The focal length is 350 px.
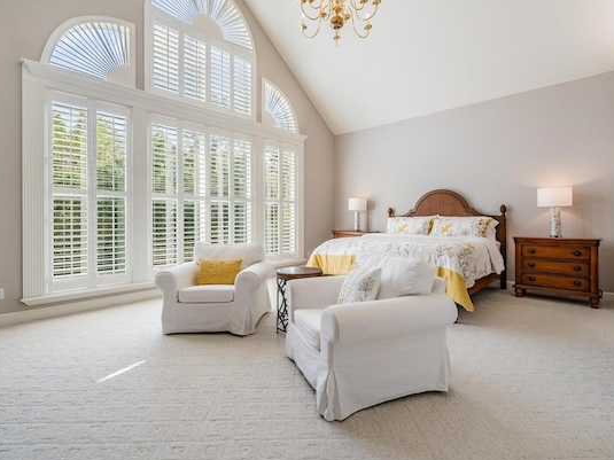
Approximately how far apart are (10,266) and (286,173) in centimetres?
418

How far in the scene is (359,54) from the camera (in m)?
5.56

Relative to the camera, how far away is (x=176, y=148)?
16.5 feet

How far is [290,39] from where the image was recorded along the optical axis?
5.97 m

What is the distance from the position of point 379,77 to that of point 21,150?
4.94 metres

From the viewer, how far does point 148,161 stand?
4.71m

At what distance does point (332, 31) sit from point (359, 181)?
2811 millimetres

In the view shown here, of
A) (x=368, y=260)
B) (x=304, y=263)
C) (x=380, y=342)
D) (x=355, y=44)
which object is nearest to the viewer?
(x=380, y=342)

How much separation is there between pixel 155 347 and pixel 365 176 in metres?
5.17

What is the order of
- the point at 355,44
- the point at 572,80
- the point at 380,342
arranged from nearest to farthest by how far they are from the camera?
the point at 380,342 → the point at 572,80 → the point at 355,44

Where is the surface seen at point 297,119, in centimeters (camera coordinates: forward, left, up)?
(679, 17, 212)

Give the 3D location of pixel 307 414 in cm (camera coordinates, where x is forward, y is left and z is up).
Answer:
(195, 0, -101)

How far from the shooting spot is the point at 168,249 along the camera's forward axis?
4928 mm

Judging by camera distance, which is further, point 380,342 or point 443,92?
point 443,92

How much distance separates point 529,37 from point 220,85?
14.1ft

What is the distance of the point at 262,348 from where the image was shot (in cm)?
296

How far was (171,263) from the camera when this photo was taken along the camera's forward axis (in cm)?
497

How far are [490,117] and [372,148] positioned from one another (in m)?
2.21

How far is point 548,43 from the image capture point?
4284 millimetres

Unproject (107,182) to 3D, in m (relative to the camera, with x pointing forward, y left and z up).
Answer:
(4.35, 2.41, 0.57)

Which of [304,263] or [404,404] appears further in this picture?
[304,263]

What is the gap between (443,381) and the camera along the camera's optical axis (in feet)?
7.07

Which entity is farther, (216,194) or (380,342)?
(216,194)
